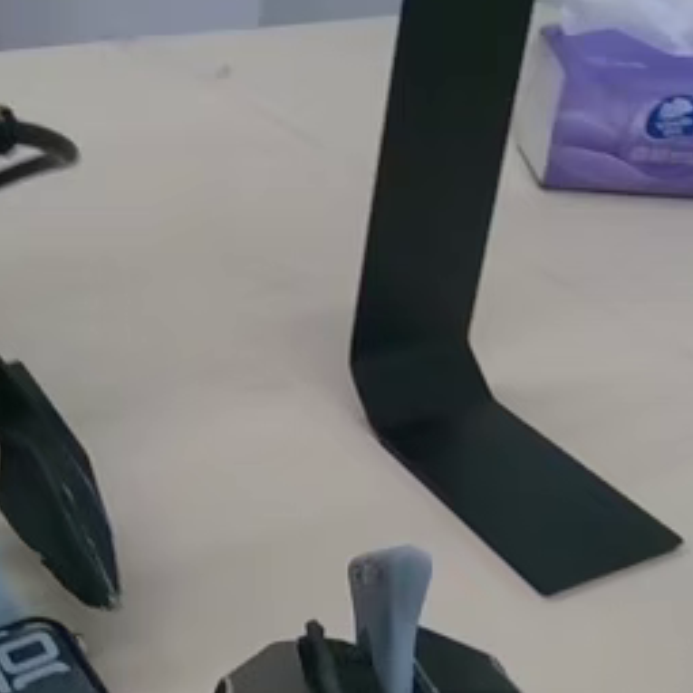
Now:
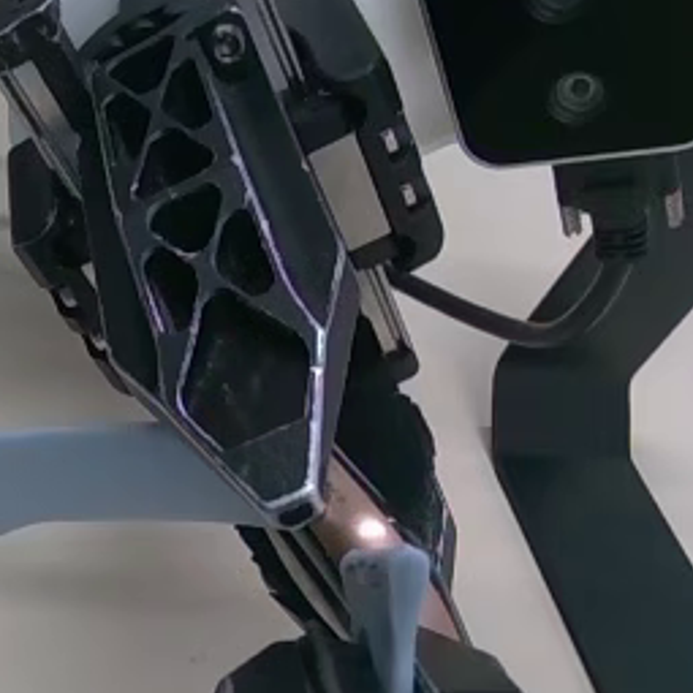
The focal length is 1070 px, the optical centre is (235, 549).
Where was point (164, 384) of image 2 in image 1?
moved
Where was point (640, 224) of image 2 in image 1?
moved
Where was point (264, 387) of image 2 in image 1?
moved
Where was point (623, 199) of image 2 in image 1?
moved
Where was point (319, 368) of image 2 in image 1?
moved
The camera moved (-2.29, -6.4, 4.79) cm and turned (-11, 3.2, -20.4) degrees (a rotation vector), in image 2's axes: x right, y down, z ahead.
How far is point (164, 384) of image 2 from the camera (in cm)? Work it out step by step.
In image 1: it moved, so can't triangulate
Depth by eye: about 10.9 cm
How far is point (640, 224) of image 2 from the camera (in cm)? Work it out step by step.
In image 1: it moved, so can't triangulate
Depth by eye: about 18.2 cm
